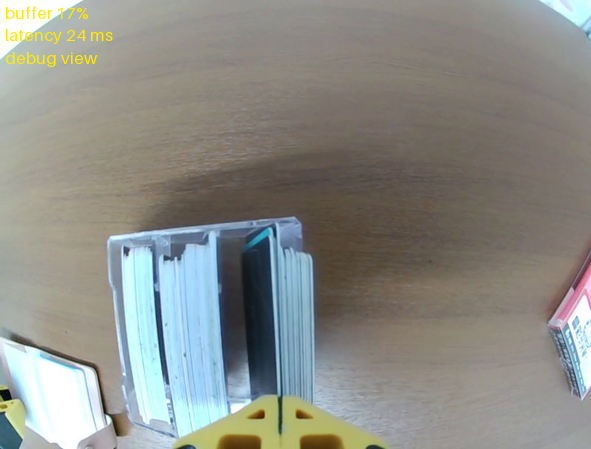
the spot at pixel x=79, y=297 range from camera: 7.5 inches
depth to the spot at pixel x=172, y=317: 4.7 inches
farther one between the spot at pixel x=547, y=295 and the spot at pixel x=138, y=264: the spot at pixel x=547, y=295
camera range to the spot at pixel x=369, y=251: 6.8 inches
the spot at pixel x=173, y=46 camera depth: 7.5 inches
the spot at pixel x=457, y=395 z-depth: 6.4 inches
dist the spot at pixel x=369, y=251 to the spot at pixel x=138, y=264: 4.8 inches
